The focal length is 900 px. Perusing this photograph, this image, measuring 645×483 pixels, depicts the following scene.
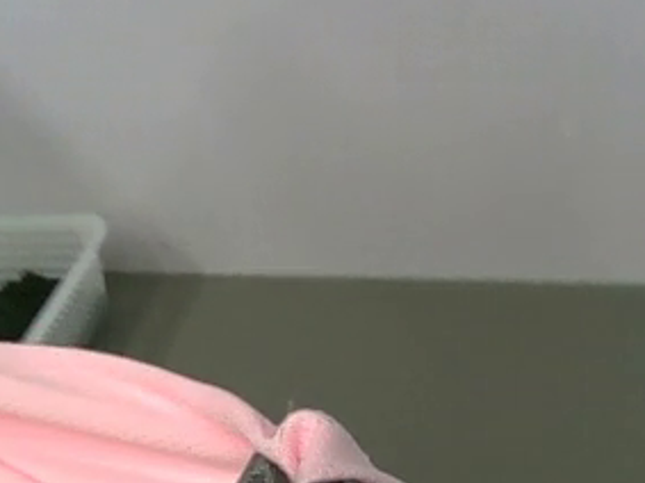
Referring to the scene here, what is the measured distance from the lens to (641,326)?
763mm

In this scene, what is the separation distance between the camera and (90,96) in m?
0.856

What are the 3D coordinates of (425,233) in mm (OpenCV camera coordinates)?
(96, -6, 844)

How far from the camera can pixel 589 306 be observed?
0.798 meters

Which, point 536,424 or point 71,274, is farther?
point 71,274

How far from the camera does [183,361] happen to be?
876mm

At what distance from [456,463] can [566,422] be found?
94 millimetres

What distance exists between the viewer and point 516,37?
687 millimetres

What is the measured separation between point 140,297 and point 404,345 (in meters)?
0.320

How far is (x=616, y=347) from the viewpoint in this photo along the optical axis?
753 mm

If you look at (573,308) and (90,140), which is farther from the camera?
(90,140)

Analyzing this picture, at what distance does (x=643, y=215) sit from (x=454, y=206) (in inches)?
6.37

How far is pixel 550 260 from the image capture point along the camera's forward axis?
2.695 ft

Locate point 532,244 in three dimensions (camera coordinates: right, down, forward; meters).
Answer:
(0.191, 0.005, 0.816)

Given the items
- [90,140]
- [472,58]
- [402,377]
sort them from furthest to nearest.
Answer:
1. [90,140]
2. [402,377]
3. [472,58]

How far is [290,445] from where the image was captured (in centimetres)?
13.5

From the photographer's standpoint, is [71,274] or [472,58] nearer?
[472,58]

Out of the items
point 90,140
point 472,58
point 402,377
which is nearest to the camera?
point 472,58

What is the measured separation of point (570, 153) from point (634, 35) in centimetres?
11.4

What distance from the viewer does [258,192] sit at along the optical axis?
2.871ft

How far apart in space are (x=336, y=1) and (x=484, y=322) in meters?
0.310

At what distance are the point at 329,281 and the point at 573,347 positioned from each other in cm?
26.3

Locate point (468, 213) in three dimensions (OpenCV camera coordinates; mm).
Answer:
(132, -24, 815)
